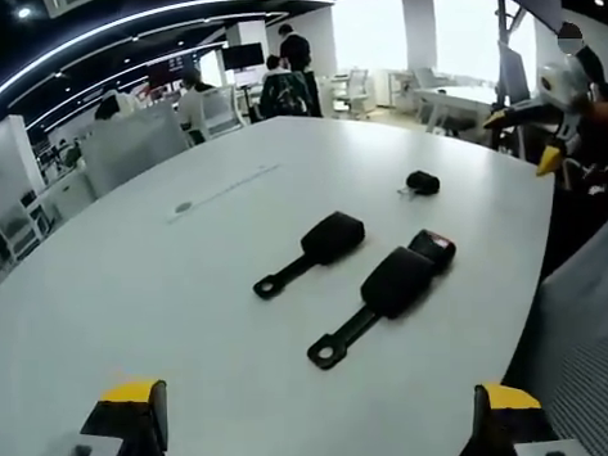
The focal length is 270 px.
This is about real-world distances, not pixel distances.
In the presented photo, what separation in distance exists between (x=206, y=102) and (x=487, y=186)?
279.0cm

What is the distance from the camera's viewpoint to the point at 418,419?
0.527ft

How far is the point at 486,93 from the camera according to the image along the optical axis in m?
1.83

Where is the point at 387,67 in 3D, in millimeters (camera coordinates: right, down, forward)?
(1324, -2705, 3799)

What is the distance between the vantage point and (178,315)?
0.982 ft

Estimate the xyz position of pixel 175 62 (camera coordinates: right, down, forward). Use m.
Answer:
(-1.776, -2.319, 2.937)

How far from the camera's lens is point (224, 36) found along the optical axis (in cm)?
501.7

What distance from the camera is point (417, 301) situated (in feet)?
0.85

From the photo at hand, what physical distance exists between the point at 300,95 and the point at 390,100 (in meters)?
1.96

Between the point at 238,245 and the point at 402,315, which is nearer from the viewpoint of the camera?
the point at 402,315

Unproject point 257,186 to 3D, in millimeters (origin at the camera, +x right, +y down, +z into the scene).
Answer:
(-97, -87, 564)

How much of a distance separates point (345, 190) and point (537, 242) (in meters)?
0.34

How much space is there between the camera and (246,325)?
273 millimetres

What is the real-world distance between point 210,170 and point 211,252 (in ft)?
1.35

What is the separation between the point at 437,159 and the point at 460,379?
50.6cm

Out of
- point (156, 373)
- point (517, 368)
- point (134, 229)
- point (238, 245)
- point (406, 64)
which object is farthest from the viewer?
point (406, 64)

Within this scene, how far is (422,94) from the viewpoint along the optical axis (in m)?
1.79

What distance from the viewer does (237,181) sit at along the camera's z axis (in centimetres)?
61.3

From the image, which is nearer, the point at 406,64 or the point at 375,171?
the point at 375,171

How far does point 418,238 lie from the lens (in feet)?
1.00

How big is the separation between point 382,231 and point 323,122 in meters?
0.75

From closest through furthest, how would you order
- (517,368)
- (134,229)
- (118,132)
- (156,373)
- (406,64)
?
(517,368) < (156,373) < (134,229) < (118,132) < (406,64)

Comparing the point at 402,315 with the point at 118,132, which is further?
the point at 118,132
